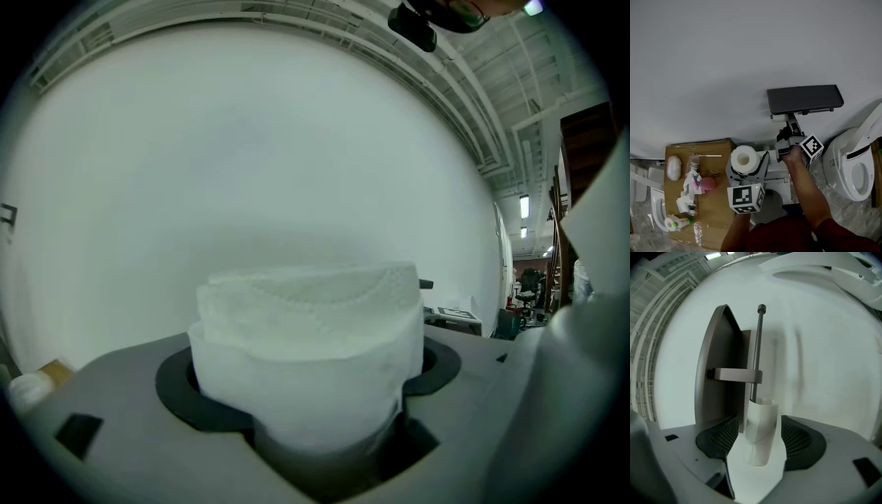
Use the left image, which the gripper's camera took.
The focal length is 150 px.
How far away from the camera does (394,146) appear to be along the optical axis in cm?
49.3

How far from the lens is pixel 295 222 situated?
0.321 m

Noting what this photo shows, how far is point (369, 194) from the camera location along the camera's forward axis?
15.96 inches

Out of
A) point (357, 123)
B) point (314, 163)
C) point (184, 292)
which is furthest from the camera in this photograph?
point (357, 123)

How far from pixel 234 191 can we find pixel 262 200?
6.3 centimetres

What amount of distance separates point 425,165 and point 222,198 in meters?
0.860

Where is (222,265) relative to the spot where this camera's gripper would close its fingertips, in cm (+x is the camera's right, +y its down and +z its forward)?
(-18.8, -2.6, 15.2)

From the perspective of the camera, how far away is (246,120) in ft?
0.986

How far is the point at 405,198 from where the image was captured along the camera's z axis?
469mm

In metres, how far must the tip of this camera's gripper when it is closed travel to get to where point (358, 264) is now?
0.273

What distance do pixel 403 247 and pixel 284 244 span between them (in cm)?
37.0

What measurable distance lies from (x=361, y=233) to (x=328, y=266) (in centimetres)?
13.1

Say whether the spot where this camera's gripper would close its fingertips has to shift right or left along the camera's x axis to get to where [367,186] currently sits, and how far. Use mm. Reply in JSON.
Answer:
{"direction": "right", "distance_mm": 149}

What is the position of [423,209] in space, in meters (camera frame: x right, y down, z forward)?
(0.441, -0.170, 0.511)

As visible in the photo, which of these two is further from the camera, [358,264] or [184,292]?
[358,264]

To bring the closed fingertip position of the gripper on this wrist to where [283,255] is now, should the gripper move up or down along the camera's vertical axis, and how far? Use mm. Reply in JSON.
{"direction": "up", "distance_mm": 44}

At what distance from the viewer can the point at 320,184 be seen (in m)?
0.351

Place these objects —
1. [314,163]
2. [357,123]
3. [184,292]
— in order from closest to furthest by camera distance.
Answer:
[184,292] < [314,163] < [357,123]

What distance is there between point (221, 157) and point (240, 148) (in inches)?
2.02

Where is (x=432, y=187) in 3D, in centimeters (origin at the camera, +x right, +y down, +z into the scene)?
(55.2, -30.1, 56.4)

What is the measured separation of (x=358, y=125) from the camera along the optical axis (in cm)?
43.5

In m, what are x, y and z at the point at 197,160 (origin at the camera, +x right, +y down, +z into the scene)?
(-0.265, -0.209, 0.257)

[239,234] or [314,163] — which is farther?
[314,163]

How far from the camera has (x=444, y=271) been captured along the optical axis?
1.778ft

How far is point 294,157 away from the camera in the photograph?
335 millimetres

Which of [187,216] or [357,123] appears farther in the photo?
[357,123]

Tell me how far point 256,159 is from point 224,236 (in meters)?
0.196
